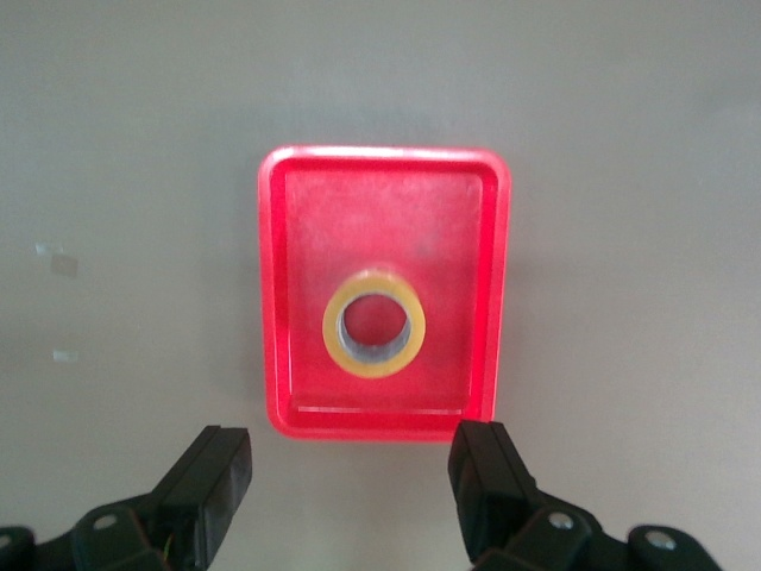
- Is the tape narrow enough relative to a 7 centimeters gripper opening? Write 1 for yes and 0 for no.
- 0
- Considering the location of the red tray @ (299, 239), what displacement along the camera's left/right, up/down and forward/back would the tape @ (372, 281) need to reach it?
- 8.4 centimeters to the left; 4.7 centimeters up; 3.7 centimeters forward
